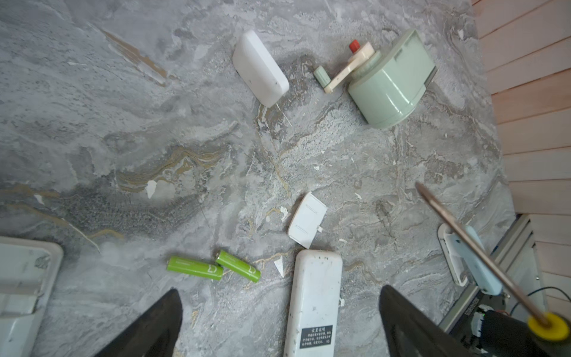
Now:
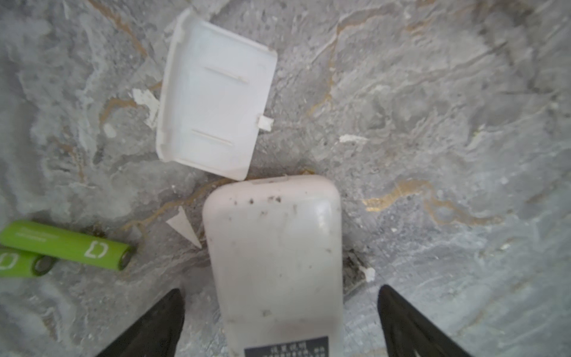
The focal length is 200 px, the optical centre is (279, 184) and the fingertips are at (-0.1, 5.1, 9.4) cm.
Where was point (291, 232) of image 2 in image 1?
[328, 273]
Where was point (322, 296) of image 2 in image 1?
[333, 303]
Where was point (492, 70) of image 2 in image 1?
[380, 227]
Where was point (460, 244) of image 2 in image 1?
[372, 292]
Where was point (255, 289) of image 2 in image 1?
[313, 296]
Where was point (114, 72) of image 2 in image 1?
[277, 199]
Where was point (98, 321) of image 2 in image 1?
[221, 315]
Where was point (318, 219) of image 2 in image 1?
[337, 269]
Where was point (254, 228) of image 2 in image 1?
[318, 269]
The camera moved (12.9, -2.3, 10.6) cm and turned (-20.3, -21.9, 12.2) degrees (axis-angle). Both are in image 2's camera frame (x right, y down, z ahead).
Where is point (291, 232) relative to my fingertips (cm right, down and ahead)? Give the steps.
Same point in image 1: (328, 273)
Lens distortion: small
Without the rotation = (328, 273) rotated by (20.3, 21.9, -12.2) degrees = (427, 184)
Disparity in x = 427 - 291 = 136 px
Pixels from centre = 427 - 279 = 148 px
Depth = (focal length · move right - pixels from centre · move ahead) / disparity = (200 · 12.9 - 148 · 10.6) / 136 = (2580 - 1568.8) / 136 = 1011.2 / 136 = 7.4 cm
Right of the camera = (x - centre x) · depth / focal length = (291 - 279) · 7.4 / 200 = 0.4 cm
Down from the camera = (y - centre y) · depth / focal length = (232 - 184) · 7.4 / 200 = 1.8 cm
Offset = (right, down, depth) - fingertips = (0.4, 1.8, 7.4) - (-0.1, 5.1, 9.4) = (0.5, -3.3, -2.0) cm
Between the fingers? no
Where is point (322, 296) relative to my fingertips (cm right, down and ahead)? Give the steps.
Same point in image 1: (333, 303)
Lens distortion: small
Without the rotation = (333, 303) rotated by (20.3, 21.9, -12.2) degrees = (435, 212)
Disparity in x = 435 - 322 = 113 px
Pixels from centre = 435 - 279 = 156 px
Depth = (focal length · move right - pixels from centre · move ahead) / disparity = (200 · 12.9 - 156 · 10.6) / 113 = (2580 - 1653.6) / 113 = 926.4 / 113 = 8.2 cm
Right of the camera ≈ 1.8 cm
Down from the camera ≈ 4.3 cm
Offset = (right, down, depth) - fingertips = (1.8, 4.3, 8.2) - (-0.1, 5.1, 9.4) = (1.9, -0.8, -1.2) cm
Between the fingers? maybe
